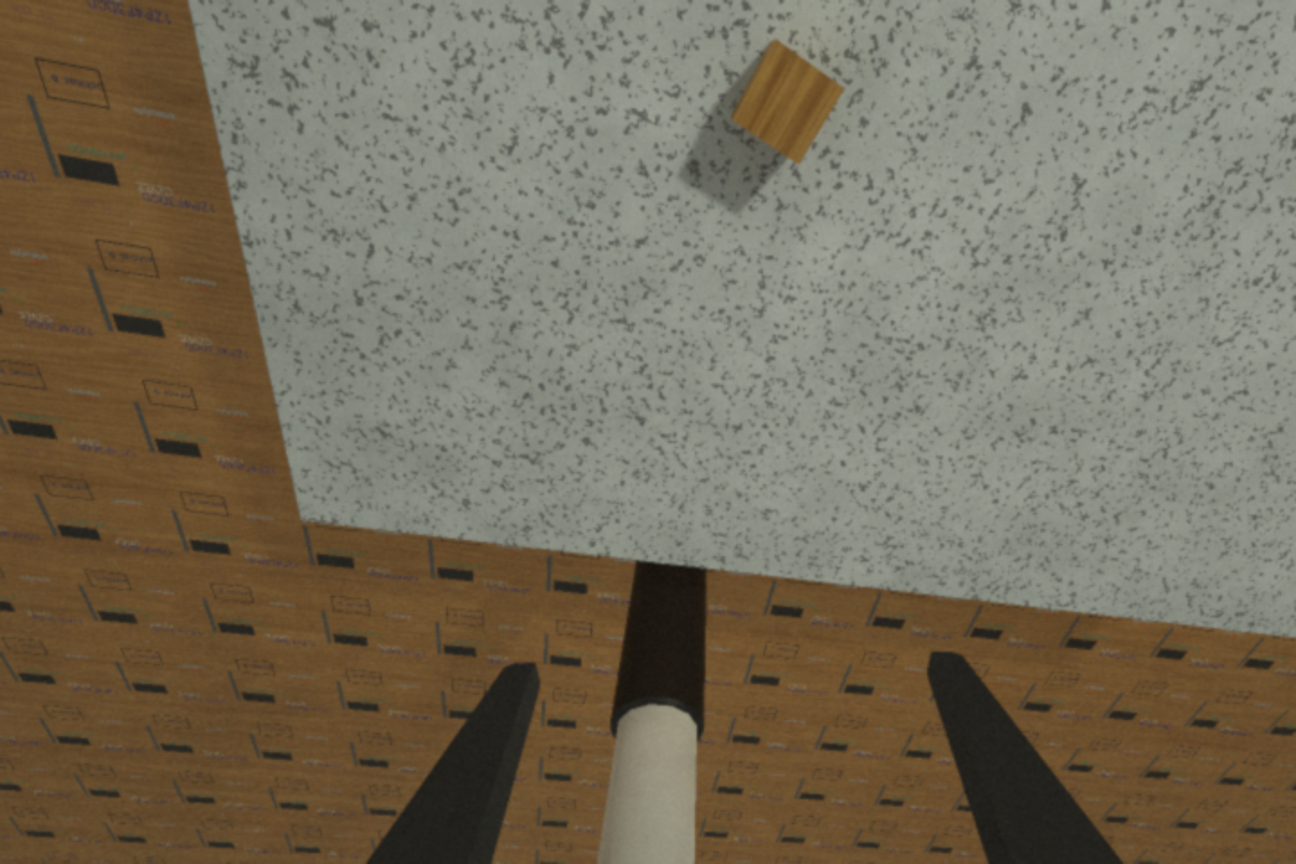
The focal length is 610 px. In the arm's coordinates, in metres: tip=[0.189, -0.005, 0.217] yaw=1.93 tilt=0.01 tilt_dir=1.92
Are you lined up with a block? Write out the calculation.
Block: at (785, 101)
Spot straight below the gripper: (720, 254)
Gap right in the image ≈ 0.034 m
Gap up in the image ≈ 0.084 m
Image right, in the arm's axes = (cos(yaw), sin(yaw)) = (cos(1.93), sin(1.93)) = (-0.352, 0.936)
Image up, in the arm's axes = (-sin(yaw), cos(yaw)) = (-0.936, -0.352)
Move = gap right × image right + gap up × image up = 0.034 × (-0.352, 0.936) + 0.084 × (-0.936, -0.352) = (-0.091, 0.002) m
Goal = tip + move = (0.189, -0.005) + (-0.091, 0.002) = (0.098, -0.003) m
Length of the move = √((-0.091)² + 0.002²) = 0.091 m
Lined up (within 0.02 m)? 0.091 ≥ 0.02, so no
